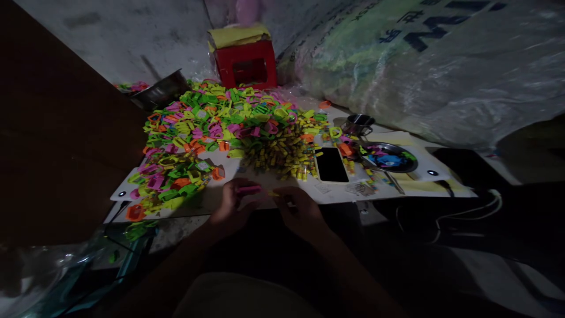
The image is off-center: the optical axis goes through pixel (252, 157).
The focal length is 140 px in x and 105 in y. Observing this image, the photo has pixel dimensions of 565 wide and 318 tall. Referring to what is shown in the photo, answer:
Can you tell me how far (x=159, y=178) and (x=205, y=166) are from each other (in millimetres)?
133

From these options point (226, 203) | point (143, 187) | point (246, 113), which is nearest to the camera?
point (226, 203)

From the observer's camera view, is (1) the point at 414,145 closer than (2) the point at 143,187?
No

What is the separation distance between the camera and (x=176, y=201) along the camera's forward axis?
0.385m

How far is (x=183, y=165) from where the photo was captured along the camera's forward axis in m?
0.436

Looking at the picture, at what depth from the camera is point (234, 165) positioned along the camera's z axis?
48.2 centimetres

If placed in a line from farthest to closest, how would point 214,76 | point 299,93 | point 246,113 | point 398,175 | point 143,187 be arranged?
point 214,76 → point 299,93 → point 246,113 → point 398,175 → point 143,187

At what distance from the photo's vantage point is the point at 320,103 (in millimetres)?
656

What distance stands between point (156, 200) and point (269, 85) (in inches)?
32.30

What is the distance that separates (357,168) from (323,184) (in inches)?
4.81

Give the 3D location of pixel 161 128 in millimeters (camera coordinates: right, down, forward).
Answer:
(-403, -168, 608)

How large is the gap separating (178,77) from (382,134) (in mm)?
934

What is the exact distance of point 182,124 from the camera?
1.969ft

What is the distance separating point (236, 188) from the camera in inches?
10.17

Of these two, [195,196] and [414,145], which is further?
[414,145]

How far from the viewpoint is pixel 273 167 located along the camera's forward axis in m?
0.439

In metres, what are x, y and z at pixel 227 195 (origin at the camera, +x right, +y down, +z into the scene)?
(-0.043, 0.088, 0.233)

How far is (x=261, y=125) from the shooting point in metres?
0.511

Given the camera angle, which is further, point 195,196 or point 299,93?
point 299,93

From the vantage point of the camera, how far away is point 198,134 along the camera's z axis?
1.997 feet

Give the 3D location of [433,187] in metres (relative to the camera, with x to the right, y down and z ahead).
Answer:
(0.471, 0.106, 0.355)

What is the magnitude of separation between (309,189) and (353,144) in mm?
273

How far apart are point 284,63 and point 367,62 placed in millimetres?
386
